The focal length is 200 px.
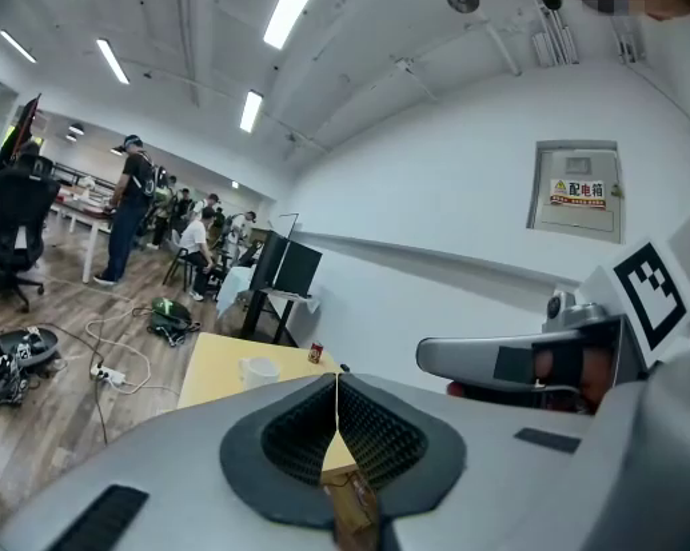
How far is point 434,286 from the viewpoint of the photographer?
4.135 ft

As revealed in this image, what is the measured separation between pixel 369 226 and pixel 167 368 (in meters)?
2.01

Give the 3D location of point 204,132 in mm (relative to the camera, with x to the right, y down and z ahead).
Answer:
(-3110, -3237, 3370)

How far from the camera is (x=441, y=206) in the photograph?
1.23 meters

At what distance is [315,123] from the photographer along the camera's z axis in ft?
9.65

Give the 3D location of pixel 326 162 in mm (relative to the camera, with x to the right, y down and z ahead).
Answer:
(-314, -2007, 3272)

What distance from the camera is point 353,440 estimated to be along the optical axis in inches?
3.48

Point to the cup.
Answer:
[260,368]

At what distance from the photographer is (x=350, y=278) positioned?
1966 mm

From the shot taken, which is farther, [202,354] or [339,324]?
[339,324]

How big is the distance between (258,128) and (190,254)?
3.02m

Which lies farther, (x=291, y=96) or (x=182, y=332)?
(x=291, y=96)

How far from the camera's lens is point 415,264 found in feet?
4.67

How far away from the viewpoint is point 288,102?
254.8 centimetres

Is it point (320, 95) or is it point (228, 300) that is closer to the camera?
point (228, 300)

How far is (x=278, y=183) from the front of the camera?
14.918 ft

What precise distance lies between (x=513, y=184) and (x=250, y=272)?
2.34 meters

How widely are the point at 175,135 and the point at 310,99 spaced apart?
129.80 inches
